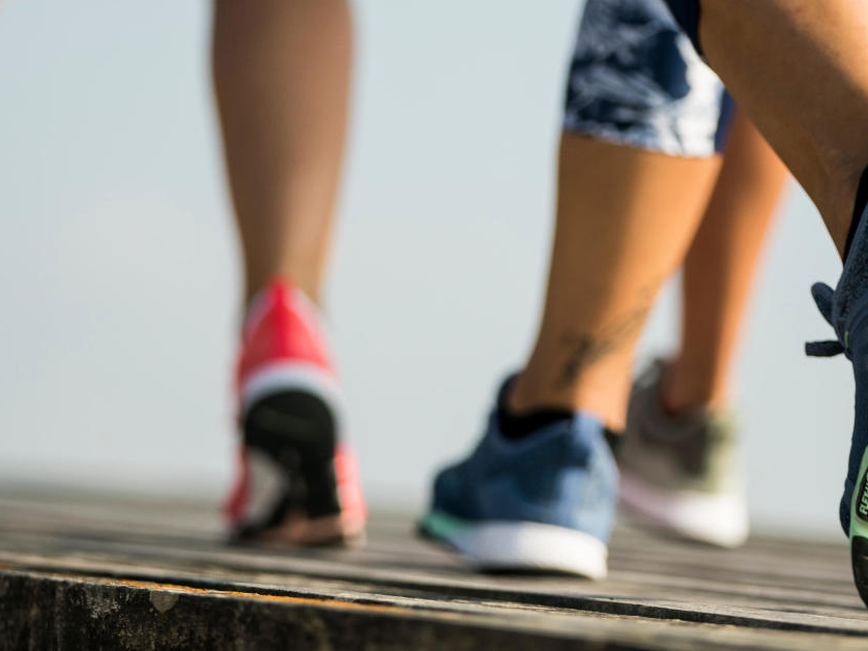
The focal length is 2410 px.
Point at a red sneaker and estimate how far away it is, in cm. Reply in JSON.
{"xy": [290, 432], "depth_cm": 174.5}
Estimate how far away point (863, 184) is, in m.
1.214
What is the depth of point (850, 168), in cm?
122.8
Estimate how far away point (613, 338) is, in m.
1.519
